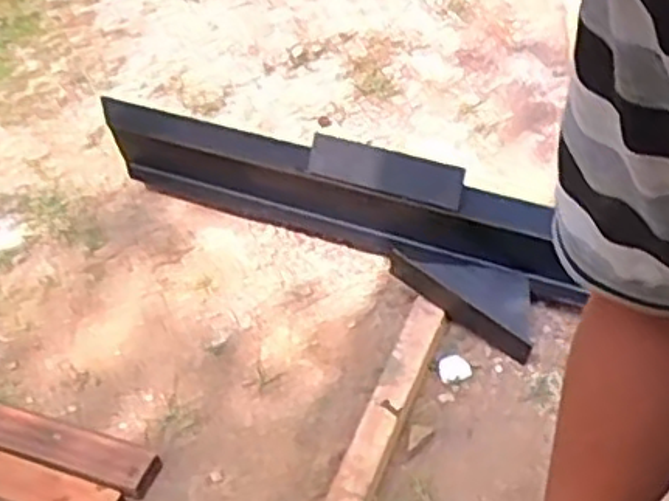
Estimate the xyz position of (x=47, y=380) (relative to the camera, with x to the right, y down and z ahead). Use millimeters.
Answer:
(-515, 235, 1672)

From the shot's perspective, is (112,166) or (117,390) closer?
(117,390)

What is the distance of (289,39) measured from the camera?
2402mm

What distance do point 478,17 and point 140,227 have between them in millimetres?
1142

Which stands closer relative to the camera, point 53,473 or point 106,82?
point 53,473

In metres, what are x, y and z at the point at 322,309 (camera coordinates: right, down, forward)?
(-0.022, 0.111, 1.697)

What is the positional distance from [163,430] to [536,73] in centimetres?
120.5

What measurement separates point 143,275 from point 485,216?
0.703 meters

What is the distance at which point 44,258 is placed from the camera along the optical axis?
1907 mm

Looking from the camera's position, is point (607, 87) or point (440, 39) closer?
point (607, 87)

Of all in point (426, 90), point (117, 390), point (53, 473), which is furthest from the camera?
point (426, 90)

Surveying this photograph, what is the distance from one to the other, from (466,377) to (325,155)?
46.5 centimetres

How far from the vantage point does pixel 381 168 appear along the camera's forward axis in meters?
1.584

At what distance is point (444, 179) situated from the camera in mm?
1554

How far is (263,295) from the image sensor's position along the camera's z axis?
1750mm

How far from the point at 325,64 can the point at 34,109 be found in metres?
0.733

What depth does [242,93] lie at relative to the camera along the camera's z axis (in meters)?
2.279

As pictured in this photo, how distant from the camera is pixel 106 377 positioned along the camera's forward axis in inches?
65.65

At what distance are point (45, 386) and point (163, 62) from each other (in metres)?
1.064

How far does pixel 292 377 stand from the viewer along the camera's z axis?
5.194 feet

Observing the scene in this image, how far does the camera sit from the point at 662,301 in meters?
0.379

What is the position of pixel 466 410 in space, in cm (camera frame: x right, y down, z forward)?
(21.9, 26.5, 148.1)

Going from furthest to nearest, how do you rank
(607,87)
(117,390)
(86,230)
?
(86,230)
(117,390)
(607,87)
